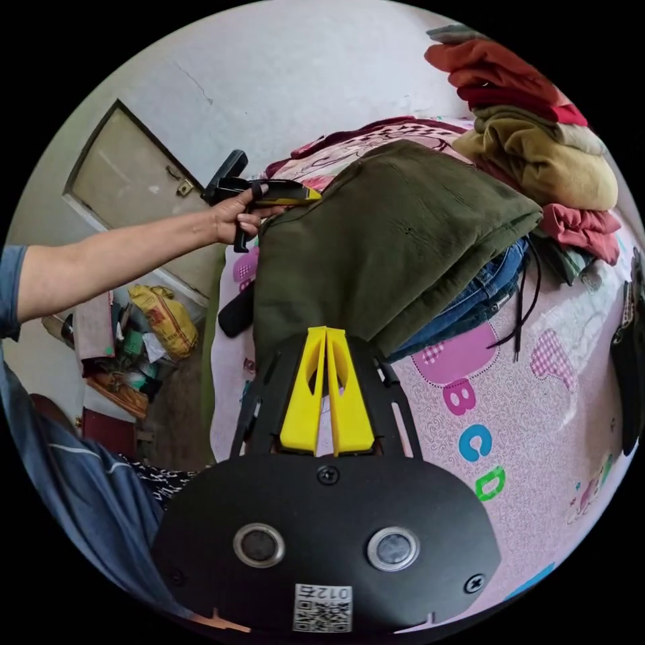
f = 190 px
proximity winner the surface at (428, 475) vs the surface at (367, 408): the surface at (428, 475)
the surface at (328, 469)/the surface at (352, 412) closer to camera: the surface at (328, 469)
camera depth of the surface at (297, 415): 67 millimetres
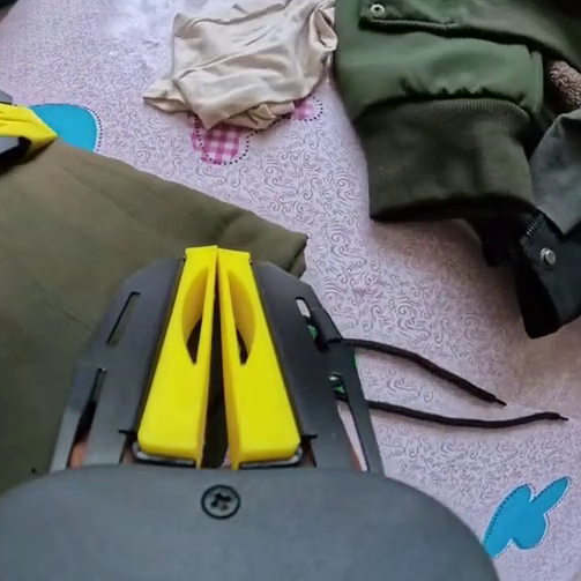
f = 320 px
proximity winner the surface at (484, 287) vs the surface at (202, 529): the surface at (202, 529)
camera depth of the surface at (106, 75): 244 millimetres
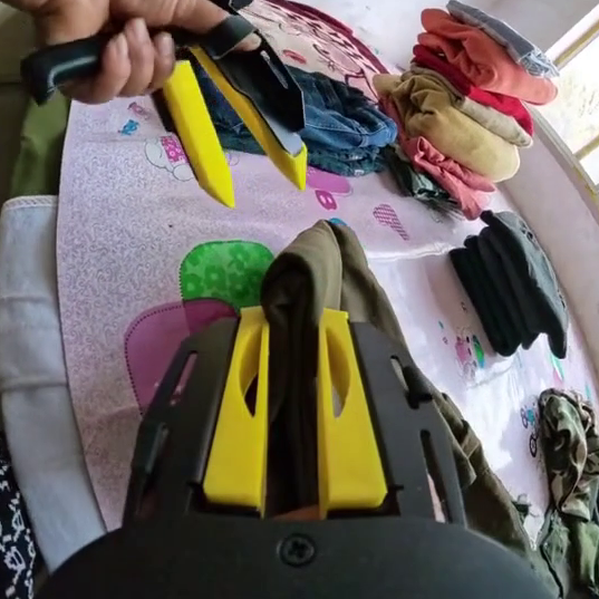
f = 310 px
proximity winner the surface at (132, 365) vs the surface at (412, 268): the surface at (132, 365)
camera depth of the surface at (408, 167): 782 millimetres
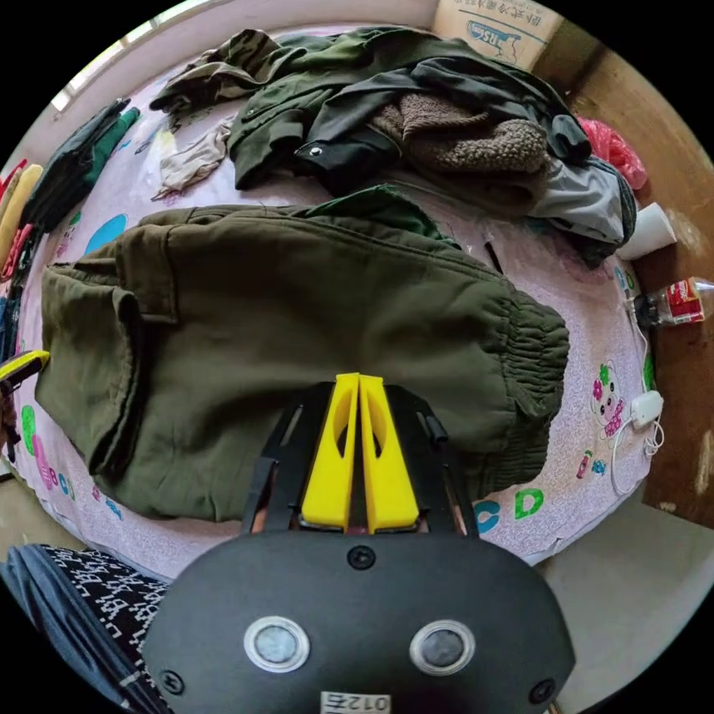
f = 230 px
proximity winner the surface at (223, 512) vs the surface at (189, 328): the surface at (223, 512)
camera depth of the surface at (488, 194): 232 millimetres
